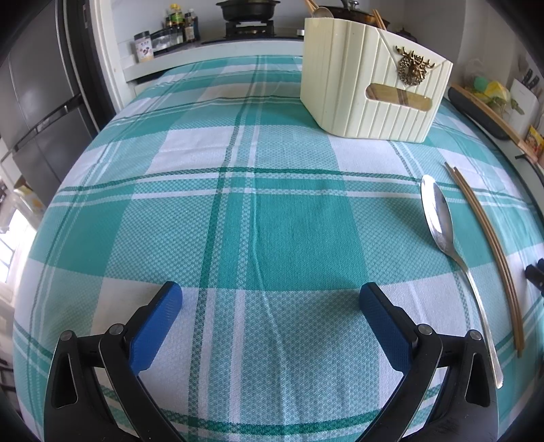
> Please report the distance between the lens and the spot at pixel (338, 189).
6.0 inches
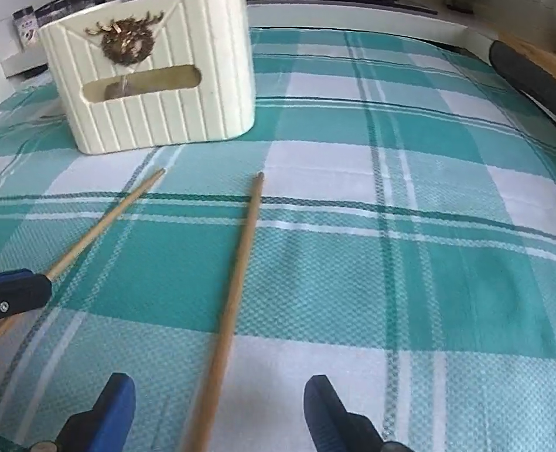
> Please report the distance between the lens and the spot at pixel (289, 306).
6.3 inches
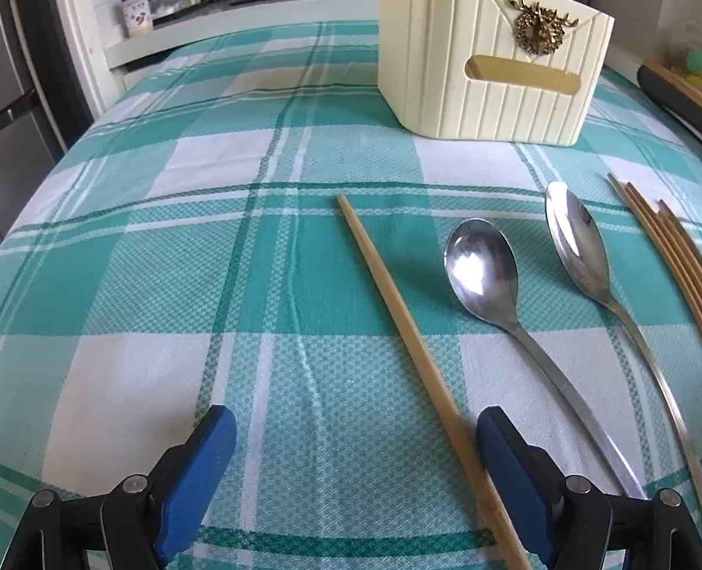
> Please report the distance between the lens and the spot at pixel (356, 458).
4.2 inches
